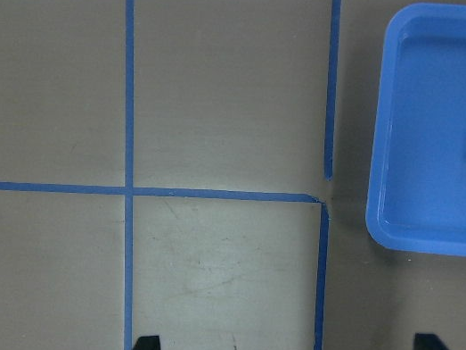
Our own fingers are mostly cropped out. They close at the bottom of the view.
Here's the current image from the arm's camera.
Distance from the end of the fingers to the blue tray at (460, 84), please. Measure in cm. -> 42
